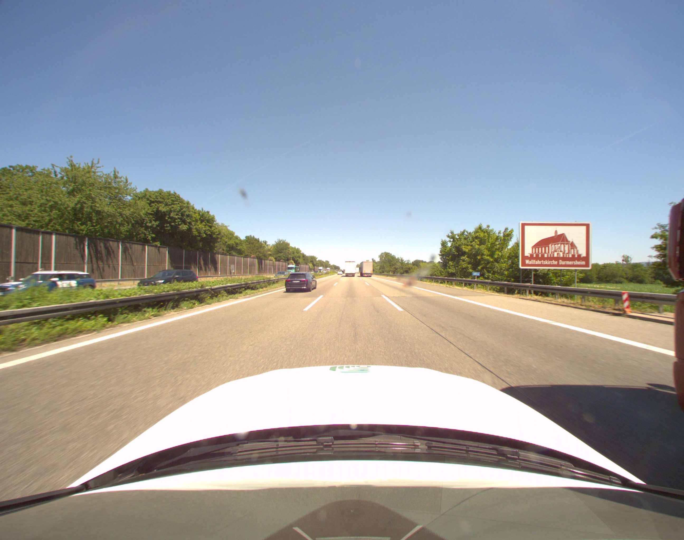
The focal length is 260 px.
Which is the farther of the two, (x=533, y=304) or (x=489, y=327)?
(x=533, y=304)

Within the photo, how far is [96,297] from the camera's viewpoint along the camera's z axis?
7541 millimetres

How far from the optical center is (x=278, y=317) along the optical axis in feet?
27.6

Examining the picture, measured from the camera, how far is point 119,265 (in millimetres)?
31622

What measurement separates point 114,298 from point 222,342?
17.8ft

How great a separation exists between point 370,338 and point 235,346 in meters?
2.84

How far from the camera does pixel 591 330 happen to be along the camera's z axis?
244 inches

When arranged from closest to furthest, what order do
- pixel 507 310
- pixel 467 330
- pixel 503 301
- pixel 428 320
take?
pixel 467 330 → pixel 428 320 → pixel 507 310 → pixel 503 301

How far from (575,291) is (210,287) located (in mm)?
16895

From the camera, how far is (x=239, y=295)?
53.1 feet

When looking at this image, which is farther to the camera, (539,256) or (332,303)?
(539,256)

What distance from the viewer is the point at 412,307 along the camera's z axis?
10.3 metres

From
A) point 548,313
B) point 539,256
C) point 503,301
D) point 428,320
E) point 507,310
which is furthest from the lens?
point 539,256

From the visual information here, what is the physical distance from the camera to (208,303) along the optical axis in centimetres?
1249

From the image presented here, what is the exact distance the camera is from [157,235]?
39.3m

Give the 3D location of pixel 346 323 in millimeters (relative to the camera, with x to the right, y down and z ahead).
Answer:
(-21, 1580, 7398)

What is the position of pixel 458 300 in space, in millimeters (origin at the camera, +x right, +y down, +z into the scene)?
(5413, 1546, 12414)

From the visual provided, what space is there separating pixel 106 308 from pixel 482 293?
56.2 ft

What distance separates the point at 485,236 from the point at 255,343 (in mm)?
27090

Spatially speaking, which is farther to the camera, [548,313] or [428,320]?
[548,313]

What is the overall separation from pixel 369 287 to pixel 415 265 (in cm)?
5384

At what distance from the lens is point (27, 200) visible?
82.4ft

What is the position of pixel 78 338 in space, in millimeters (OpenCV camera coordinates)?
(-6673, 1716, 6372)
